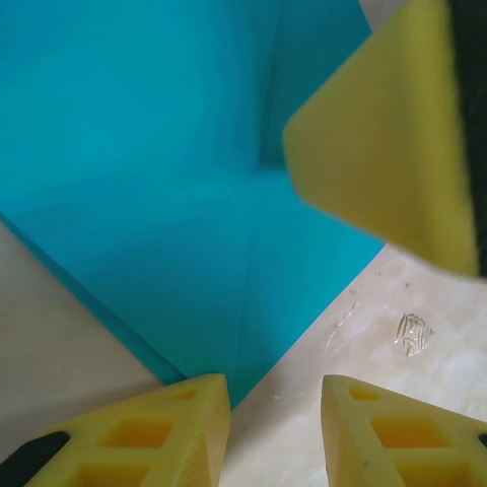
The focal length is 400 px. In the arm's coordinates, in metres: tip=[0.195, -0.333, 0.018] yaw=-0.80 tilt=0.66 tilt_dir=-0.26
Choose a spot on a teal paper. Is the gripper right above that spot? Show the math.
Teal paper: at (117, 126)
Going straight down, the gripper lands at: (258, 381)
Error right in the image ≈ -0.031 m
Error up in the image ≈ 0.059 m
Image right, in the arm's axes = (cos(yaw), sin(yaw)) = (cos(-0.80), sin(-0.80)) = (0.697, -0.717)
Image up, in the arm's axes = (-sin(yaw), cos(yaw)) = (0.717, 0.697)
Move = error right · image right + error up · image up = -0.031 · (0.697, -0.717) + 0.059 · (0.717, 0.697) = (0.021, 0.063) m
Target = tip + move = (0.195, -0.333) + (0.021, 0.063) = (0.216, -0.270) m
Length of the move = √(0.021² + 0.063²) = 0.066 m
Lined up (within 0.02 m)? 0.066 ≥ 0.02, so no
